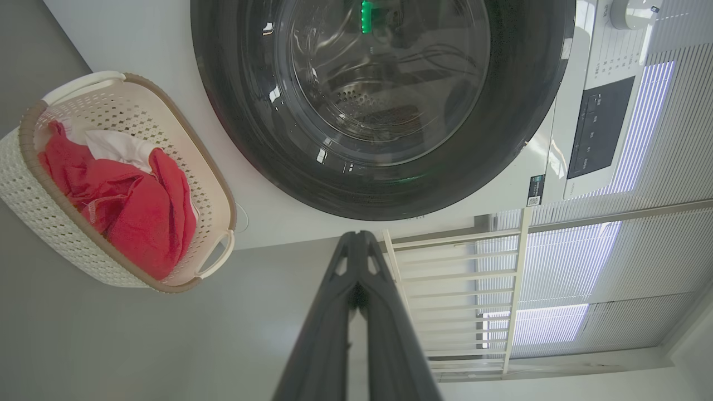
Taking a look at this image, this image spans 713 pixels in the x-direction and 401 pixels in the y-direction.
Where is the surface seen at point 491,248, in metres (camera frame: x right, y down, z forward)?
(0.939, 0.228, 1.924)

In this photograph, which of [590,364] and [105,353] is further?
[590,364]

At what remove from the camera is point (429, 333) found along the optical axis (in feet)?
8.756

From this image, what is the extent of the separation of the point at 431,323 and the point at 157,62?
269.0 centimetres

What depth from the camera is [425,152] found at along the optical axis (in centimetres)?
45.0

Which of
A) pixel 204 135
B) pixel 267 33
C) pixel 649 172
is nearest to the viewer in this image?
pixel 267 33

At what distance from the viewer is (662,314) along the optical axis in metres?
2.193

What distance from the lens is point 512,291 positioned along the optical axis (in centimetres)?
212.1

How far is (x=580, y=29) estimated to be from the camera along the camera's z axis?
342 millimetres

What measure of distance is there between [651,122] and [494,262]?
1170mm

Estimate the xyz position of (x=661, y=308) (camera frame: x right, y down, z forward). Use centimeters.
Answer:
(251.9, 76.5, 214.6)

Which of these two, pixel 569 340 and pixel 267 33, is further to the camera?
pixel 569 340

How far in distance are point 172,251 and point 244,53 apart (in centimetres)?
32.4

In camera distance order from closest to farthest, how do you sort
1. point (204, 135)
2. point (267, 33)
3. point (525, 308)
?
point (267, 33)
point (204, 135)
point (525, 308)

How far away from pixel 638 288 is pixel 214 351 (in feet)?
9.517

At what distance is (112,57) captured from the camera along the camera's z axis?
404 millimetres

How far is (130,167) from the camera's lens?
397mm

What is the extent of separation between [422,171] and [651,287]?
2.733m

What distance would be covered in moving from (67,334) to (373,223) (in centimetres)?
50.7

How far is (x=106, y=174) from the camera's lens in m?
0.370

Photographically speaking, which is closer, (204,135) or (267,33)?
(267,33)

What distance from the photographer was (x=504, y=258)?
1.948 meters

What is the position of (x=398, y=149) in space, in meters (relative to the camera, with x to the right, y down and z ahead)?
(0.069, -0.115, 0.469)
